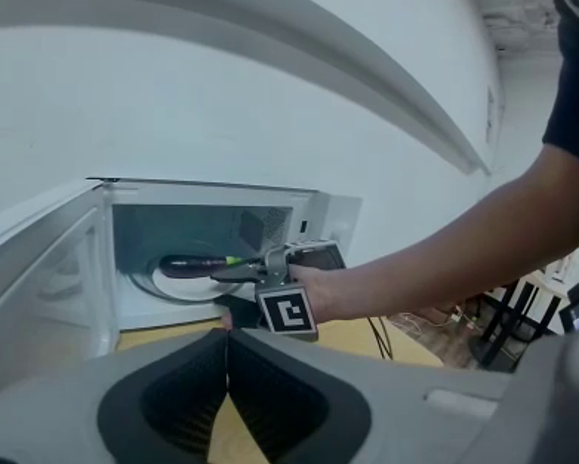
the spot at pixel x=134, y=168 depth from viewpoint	454mm
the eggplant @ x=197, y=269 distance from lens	416mm
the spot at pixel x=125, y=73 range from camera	366mm
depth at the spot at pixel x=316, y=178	837mm
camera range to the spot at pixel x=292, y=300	227mm
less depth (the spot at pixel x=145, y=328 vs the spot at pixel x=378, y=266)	the spot at pixel x=378, y=266
